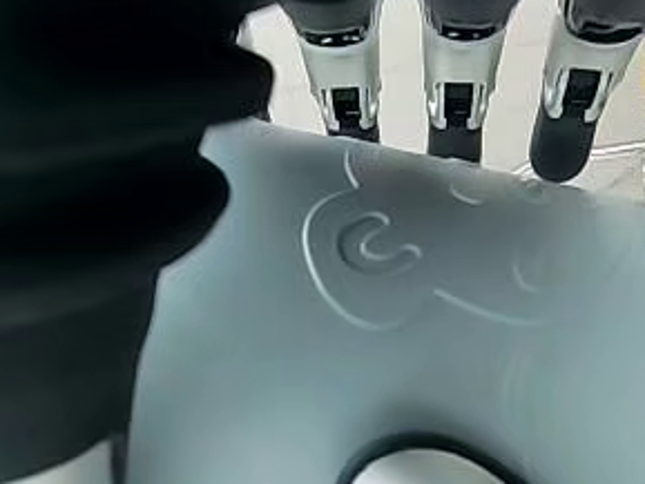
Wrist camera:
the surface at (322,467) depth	10.0 cm
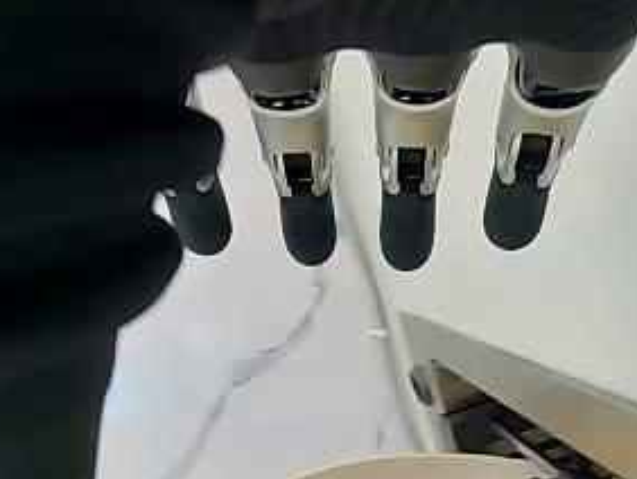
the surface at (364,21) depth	8.8 cm
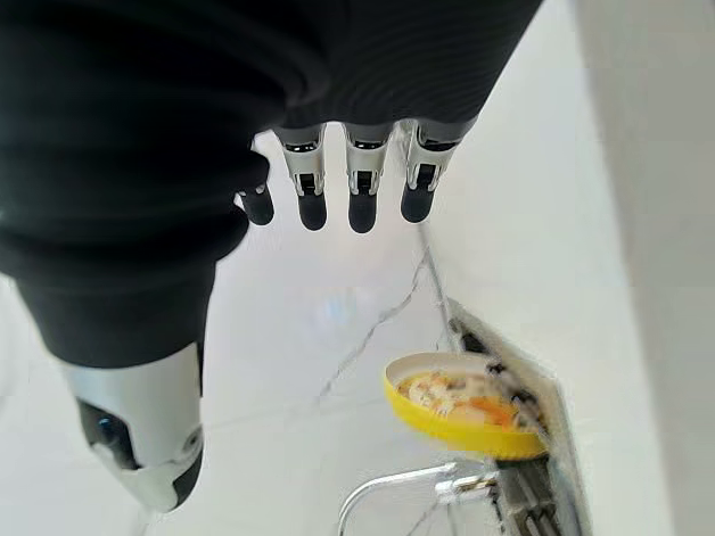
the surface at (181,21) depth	4.6 cm
